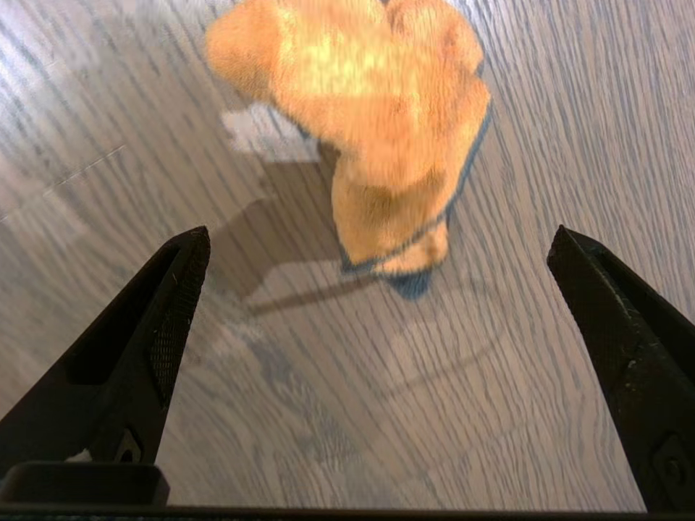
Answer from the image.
Ranking the spot at [590, 123] and the spot at [494, 323] by depth, the farther comes out as the spot at [494, 323].
The depth of the spot at [271, 192] is 25.8 centimeters.
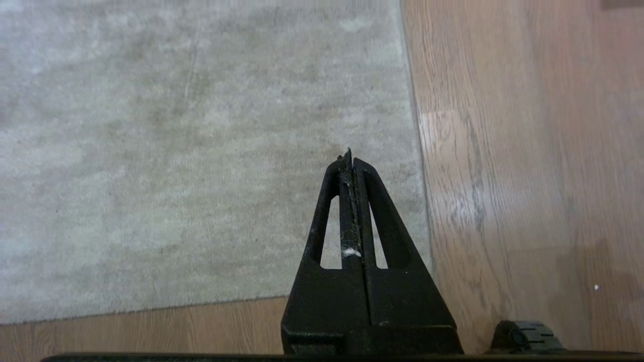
The depth of the spot at [350, 94] is 67.5 centimeters.
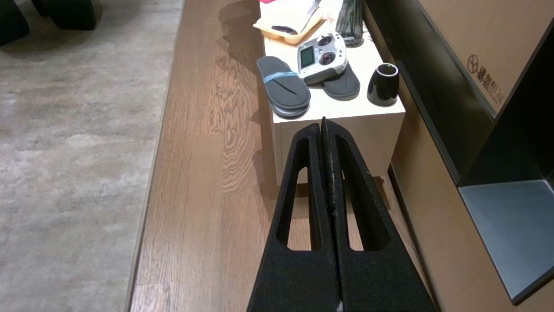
The depth of the spot at [327, 79] is 110.2 centimeters.
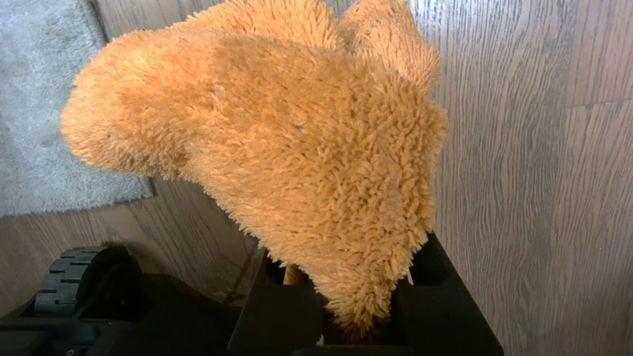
The depth of the spot at [512, 90] is 43.8 centimeters.
